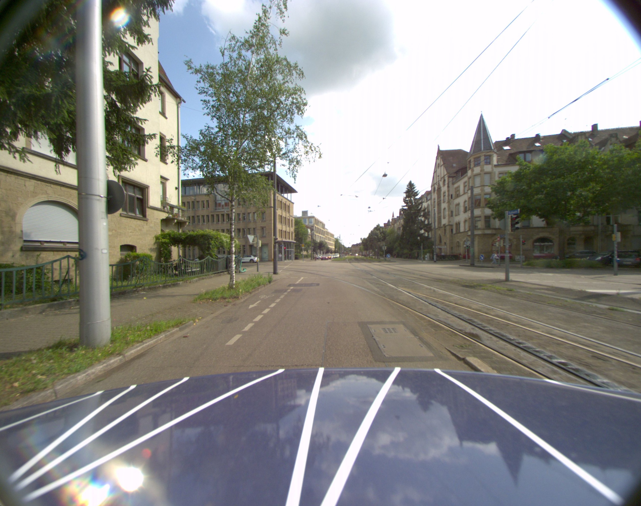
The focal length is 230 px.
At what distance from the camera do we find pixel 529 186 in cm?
2285

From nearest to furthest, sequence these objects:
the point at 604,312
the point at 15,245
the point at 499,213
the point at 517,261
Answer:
the point at 604,312
the point at 15,245
the point at 499,213
the point at 517,261

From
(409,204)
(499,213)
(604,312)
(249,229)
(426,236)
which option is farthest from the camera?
(426,236)

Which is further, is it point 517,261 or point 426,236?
point 426,236

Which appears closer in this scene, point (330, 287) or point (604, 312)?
point (604, 312)

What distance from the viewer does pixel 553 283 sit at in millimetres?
13161

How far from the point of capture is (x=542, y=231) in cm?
3558

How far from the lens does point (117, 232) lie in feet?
38.9

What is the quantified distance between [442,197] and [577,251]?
22911 millimetres

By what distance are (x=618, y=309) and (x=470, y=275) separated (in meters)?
12.1

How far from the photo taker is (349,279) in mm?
16712

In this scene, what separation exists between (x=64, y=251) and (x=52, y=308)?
5305 mm

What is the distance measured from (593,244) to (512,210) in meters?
23.7

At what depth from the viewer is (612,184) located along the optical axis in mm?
21100

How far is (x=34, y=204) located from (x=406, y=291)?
51.1 feet

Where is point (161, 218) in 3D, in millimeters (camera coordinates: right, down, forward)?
(-10610, -2477, 14876)

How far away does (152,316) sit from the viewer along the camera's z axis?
6.20 metres

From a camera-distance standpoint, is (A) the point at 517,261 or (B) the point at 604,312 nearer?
(B) the point at 604,312

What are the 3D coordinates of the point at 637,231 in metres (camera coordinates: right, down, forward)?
(46.54, -3.55, 33.14)

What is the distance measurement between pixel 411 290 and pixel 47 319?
41.0 feet

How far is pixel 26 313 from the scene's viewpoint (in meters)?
5.50

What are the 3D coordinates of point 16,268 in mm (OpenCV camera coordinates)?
(-10860, 470, 8010)

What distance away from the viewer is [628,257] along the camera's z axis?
73.3ft
